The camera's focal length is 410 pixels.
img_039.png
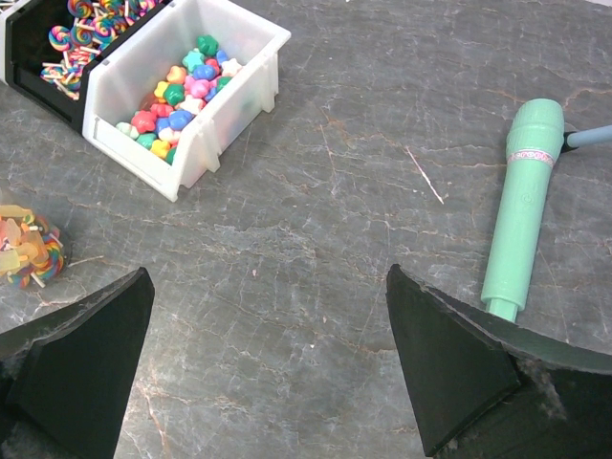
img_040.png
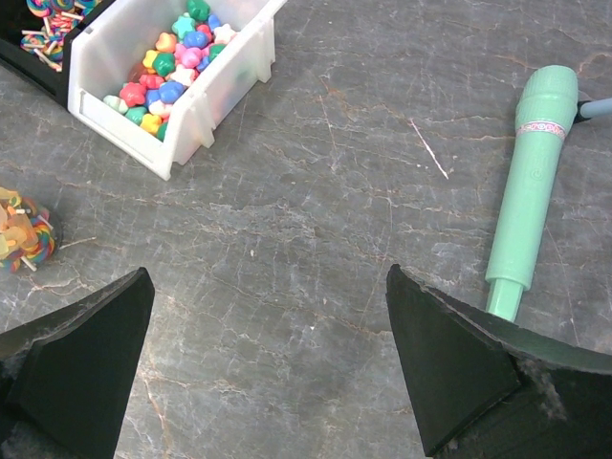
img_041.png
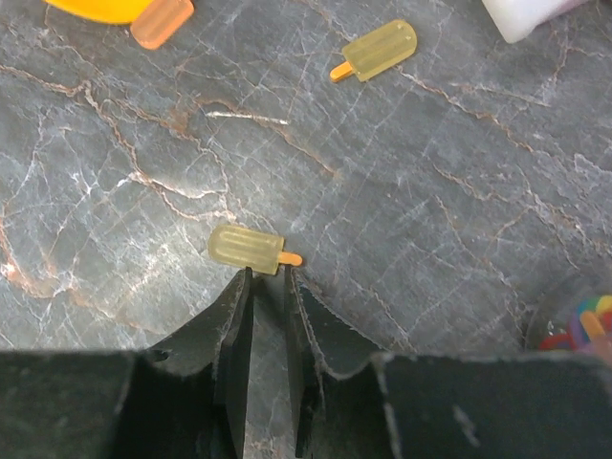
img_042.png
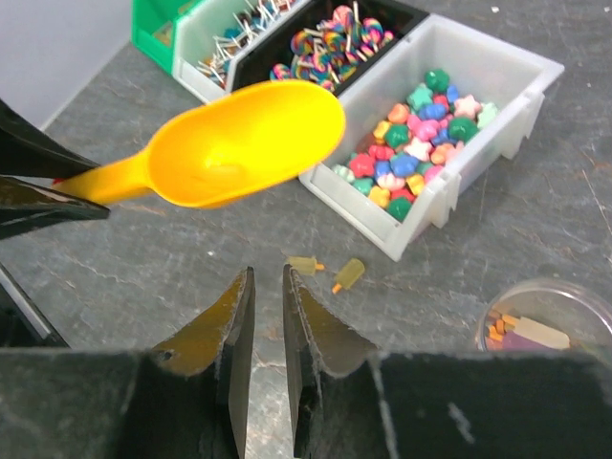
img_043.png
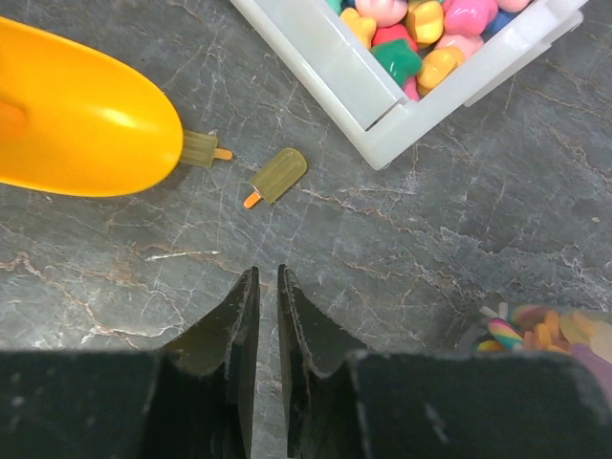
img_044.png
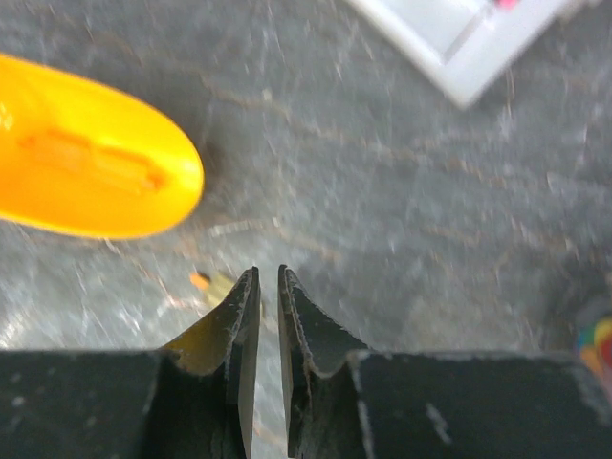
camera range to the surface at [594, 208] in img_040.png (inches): 15
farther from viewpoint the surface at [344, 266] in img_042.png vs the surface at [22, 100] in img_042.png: surface at [22, 100] in img_042.png
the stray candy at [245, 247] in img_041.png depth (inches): 6
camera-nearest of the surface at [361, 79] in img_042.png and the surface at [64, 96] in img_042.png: surface at [361, 79] in img_042.png
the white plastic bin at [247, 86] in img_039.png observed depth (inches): 14
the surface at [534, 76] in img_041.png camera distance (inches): 6
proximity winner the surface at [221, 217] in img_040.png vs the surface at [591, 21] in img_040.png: surface at [221, 217] in img_040.png
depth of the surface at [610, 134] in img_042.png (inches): 14
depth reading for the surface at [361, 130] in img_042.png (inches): 15
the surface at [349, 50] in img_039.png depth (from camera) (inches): 19
